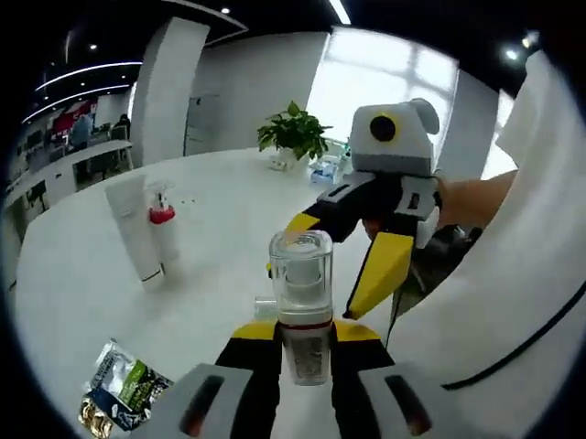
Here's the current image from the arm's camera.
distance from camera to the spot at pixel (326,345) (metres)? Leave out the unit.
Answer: 0.096
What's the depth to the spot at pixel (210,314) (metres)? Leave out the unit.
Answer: 0.247
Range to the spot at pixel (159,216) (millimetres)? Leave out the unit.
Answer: 213
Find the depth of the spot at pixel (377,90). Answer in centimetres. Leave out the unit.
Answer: 174.8
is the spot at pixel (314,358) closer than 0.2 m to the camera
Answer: Yes
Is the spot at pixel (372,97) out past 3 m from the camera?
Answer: No
